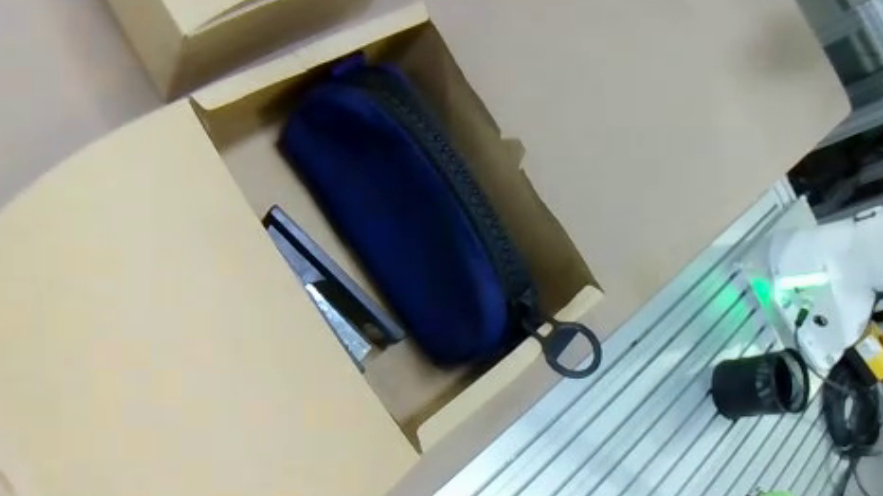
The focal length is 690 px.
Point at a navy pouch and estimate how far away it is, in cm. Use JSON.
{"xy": [370, 150], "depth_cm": 42.1}
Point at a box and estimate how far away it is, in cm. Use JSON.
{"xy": [139, 375], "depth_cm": 30.6}
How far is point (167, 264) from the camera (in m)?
0.321
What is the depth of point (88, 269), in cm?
29.8
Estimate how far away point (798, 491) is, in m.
0.948
